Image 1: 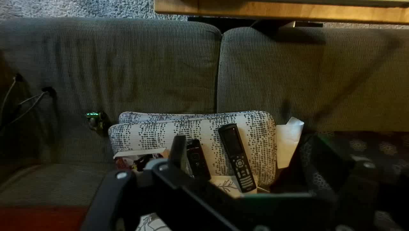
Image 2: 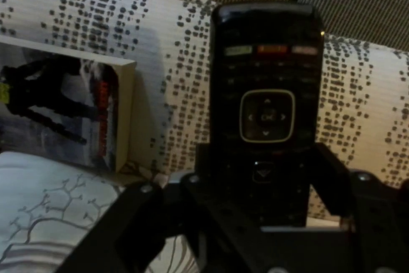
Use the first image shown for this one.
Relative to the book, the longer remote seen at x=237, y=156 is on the right in the image.
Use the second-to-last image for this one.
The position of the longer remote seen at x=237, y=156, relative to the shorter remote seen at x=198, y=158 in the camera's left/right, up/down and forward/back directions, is 12.4 cm to the right, 0.6 cm up and 0.8 cm back.
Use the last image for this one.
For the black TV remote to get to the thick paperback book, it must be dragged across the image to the left.
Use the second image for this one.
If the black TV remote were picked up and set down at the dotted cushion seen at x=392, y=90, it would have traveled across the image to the right.
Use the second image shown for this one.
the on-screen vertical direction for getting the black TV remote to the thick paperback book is down
